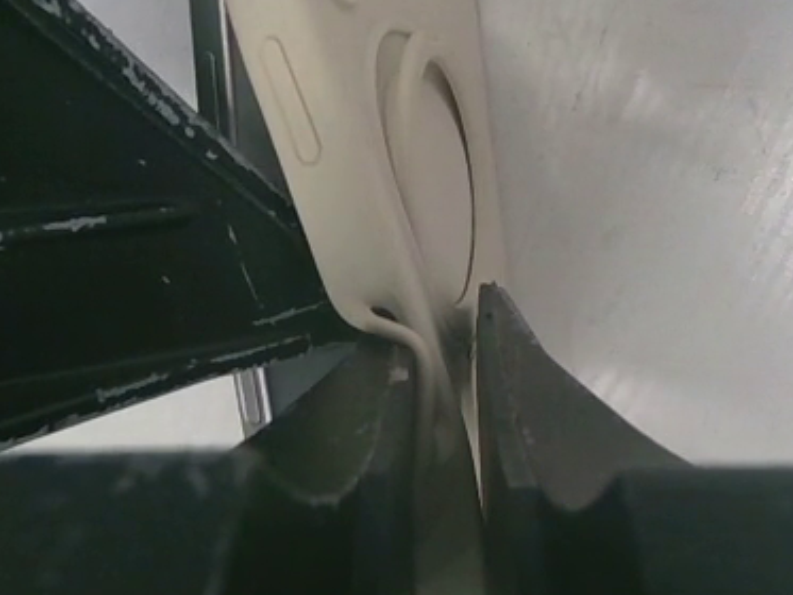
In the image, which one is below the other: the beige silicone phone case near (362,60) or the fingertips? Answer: the fingertips
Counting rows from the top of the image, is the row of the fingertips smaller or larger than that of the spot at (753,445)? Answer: smaller
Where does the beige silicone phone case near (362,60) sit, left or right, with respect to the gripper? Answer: left
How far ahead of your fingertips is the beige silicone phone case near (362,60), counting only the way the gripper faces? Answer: 1.6 cm
